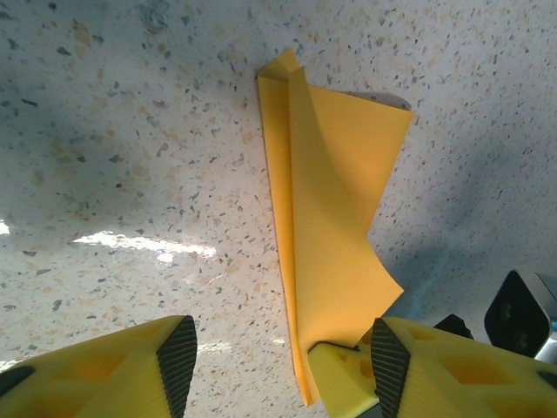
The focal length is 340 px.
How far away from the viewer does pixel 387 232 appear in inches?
7.58

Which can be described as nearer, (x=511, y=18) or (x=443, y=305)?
(x=511, y=18)

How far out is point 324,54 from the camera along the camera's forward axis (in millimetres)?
119

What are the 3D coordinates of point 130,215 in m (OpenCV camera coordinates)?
(-0.048, 0.002, 0.110)

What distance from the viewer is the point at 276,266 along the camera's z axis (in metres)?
0.16

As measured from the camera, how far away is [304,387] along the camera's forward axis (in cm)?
21.4

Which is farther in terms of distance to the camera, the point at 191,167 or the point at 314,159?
the point at 314,159

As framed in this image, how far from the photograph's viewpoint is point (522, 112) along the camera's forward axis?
0.21 meters

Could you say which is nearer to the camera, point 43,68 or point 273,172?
point 43,68

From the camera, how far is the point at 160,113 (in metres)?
0.10

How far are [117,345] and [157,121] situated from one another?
62mm

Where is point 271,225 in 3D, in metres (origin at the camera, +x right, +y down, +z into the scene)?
(-0.003, 0.007, 0.144)

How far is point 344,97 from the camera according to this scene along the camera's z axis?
0.13 m

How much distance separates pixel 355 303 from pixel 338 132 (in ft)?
0.27

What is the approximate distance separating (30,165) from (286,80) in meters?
0.08

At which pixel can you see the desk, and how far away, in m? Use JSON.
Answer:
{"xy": [130, 173], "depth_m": 0.104}

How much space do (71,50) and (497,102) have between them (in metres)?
0.21

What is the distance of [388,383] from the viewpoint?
0.08 metres
